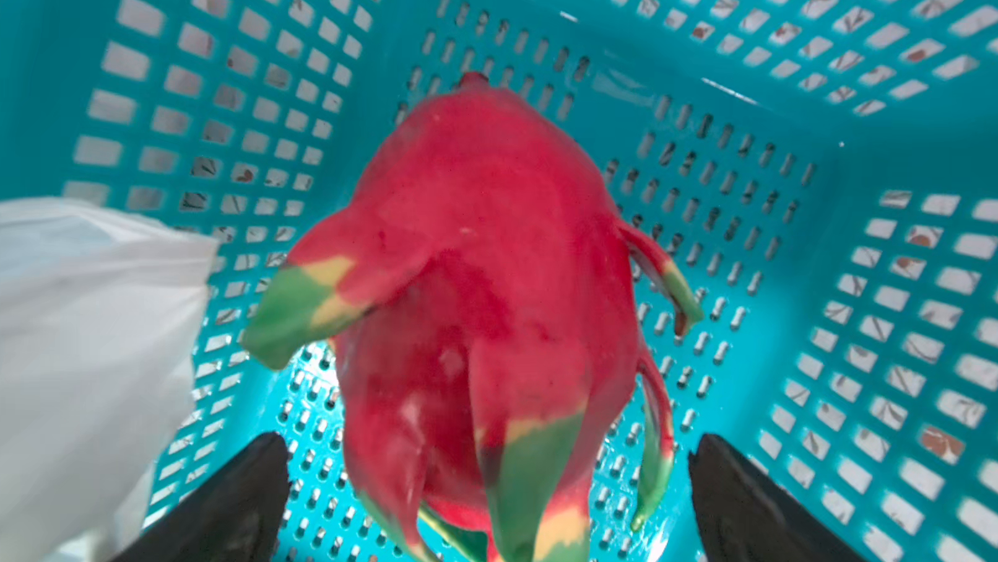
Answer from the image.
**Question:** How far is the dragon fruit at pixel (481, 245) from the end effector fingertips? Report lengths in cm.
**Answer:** 4.7 cm

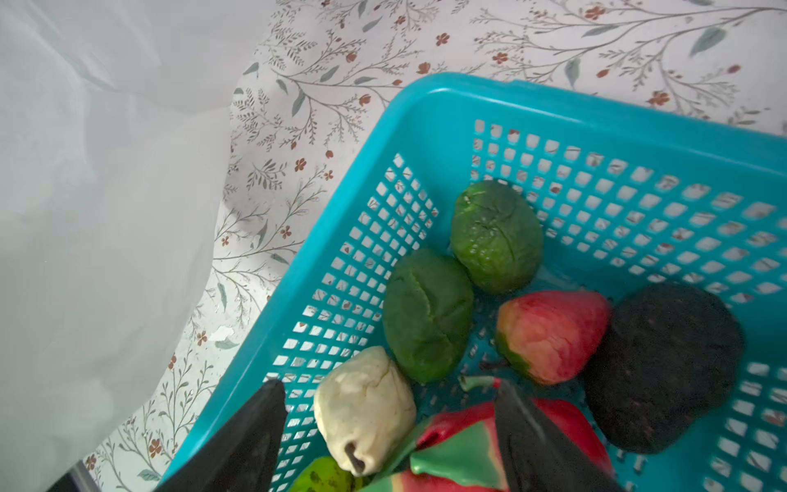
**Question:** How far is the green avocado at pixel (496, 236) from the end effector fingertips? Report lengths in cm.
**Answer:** 11.2 cm

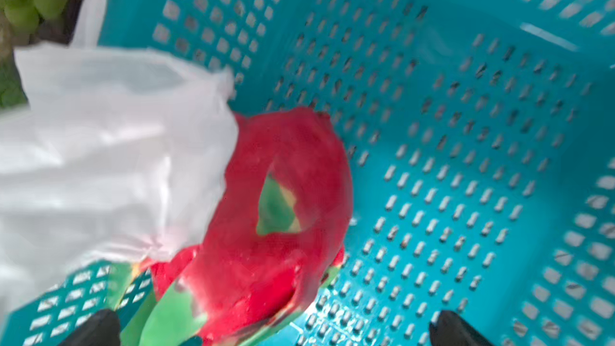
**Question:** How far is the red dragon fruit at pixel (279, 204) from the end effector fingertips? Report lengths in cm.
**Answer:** 4.5 cm

